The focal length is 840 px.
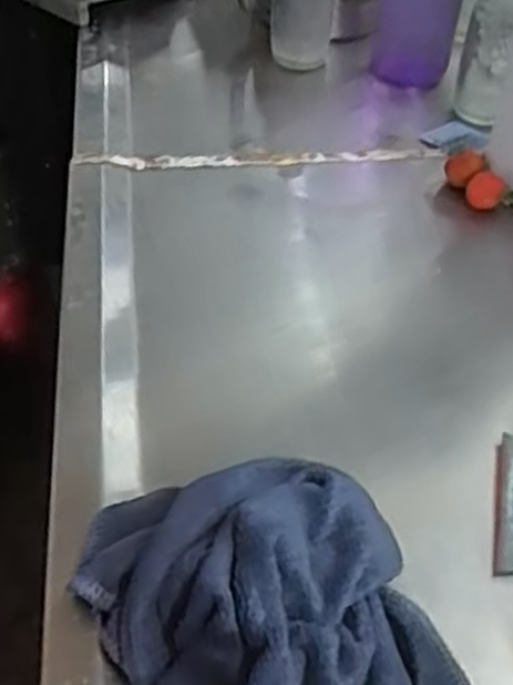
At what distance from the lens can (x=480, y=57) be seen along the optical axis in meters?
0.716

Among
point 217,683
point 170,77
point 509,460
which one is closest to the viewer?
point 217,683

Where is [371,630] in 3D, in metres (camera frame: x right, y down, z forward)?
(0.048, 0.119, 0.346)

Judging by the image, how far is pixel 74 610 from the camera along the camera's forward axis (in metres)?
0.370

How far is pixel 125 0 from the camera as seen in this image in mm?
817

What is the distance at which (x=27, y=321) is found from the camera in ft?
3.152

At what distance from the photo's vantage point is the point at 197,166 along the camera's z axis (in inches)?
25.58

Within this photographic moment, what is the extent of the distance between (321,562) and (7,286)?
68.9 centimetres

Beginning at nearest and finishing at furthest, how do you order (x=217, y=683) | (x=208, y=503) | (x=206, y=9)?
(x=217, y=683)
(x=208, y=503)
(x=206, y=9)

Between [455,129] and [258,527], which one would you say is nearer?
[258,527]

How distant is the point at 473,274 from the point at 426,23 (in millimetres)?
274

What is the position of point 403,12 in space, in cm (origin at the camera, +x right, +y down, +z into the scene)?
(13.3, -29.7, 75.1)

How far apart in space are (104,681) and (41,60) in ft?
3.394

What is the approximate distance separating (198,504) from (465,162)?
359 millimetres

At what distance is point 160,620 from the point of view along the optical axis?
1.144 feet

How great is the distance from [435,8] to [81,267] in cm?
42.7

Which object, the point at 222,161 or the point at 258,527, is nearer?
the point at 258,527

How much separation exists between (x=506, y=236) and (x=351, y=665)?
38.2 cm

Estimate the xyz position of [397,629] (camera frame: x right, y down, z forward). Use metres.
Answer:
(0.059, 0.120, 0.350)

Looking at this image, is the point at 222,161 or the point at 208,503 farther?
the point at 222,161

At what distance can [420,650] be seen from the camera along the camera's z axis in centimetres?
34.2

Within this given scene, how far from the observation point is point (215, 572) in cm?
33.6

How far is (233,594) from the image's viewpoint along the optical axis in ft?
1.093
